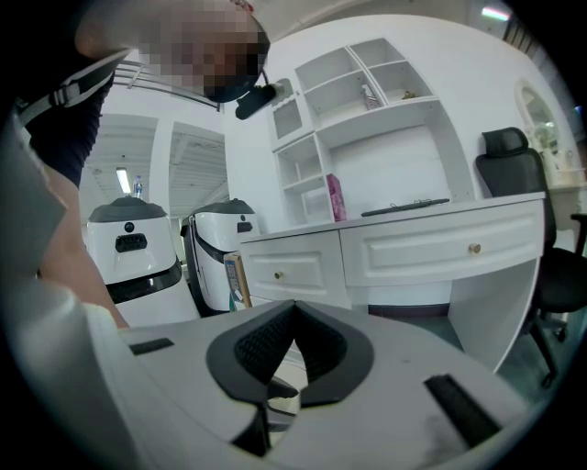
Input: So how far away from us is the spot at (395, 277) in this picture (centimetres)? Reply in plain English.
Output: It's roughly 25.9 centimetres from the lens.
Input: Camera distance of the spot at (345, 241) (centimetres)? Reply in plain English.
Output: Depth: 31.6 centimetres.
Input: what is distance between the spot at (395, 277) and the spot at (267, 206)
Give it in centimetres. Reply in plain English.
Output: 127.6 centimetres or so.
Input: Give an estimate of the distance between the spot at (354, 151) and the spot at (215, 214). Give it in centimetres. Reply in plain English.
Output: 111.1 centimetres
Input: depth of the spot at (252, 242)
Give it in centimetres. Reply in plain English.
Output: Maybe 47.8 centimetres.
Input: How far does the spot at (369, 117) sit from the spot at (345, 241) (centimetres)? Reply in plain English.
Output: 72.5 centimetres or so.
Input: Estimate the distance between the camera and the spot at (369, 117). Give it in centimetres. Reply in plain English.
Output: 55.6 centimetres or so.
